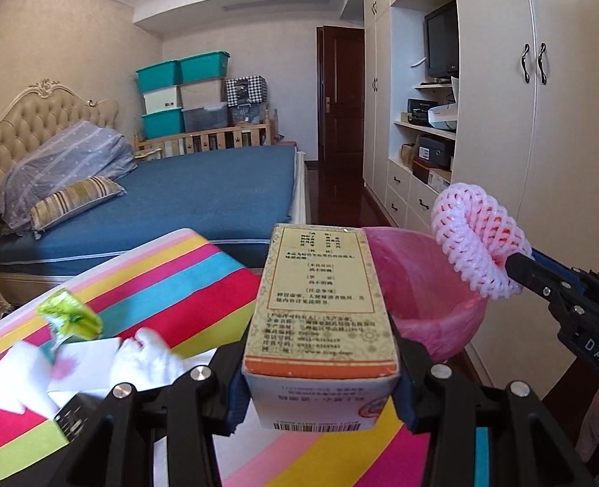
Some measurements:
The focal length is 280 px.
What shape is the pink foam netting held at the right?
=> A ring, like a doughnut
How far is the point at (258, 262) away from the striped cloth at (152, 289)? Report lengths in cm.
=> 56.1 cm
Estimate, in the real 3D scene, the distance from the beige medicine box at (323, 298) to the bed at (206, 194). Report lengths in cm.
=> 109.7 cm
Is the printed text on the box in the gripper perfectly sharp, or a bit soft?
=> A bit soft
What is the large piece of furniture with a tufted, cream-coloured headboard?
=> A bed
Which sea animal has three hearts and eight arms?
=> An octopus
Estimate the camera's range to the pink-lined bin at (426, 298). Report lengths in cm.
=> 41.3 cm
